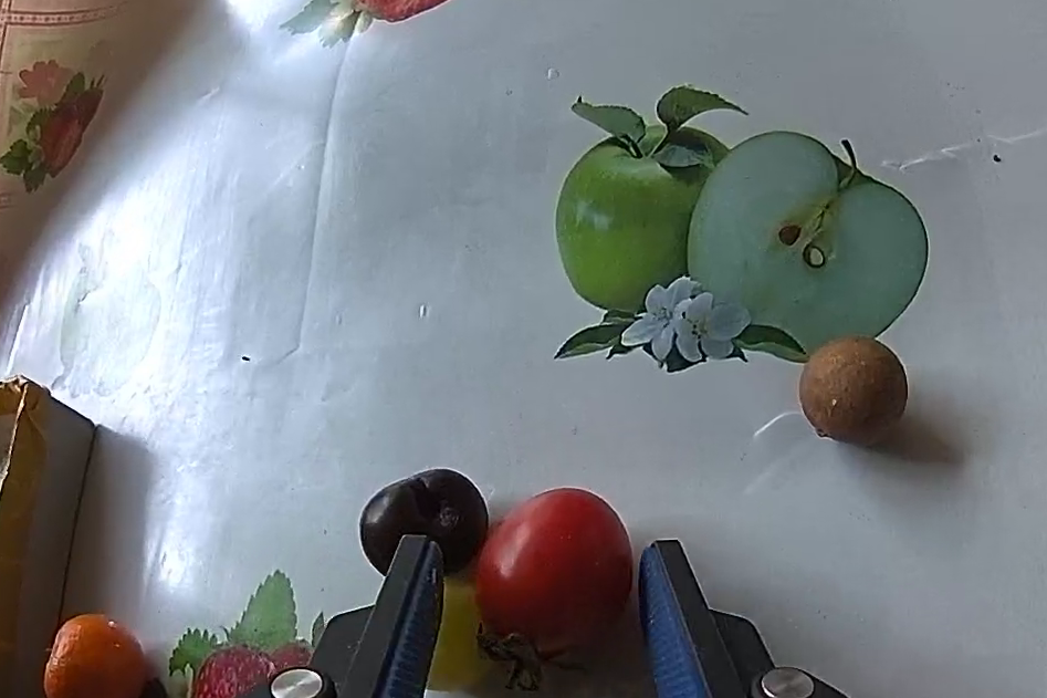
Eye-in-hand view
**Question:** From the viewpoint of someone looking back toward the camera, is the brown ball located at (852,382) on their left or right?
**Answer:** Left.

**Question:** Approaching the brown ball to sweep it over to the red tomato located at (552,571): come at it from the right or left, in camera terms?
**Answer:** Right.

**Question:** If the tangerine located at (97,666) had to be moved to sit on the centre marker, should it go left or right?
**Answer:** Right.

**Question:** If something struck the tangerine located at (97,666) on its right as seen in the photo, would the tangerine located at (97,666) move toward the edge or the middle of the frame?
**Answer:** The edge.

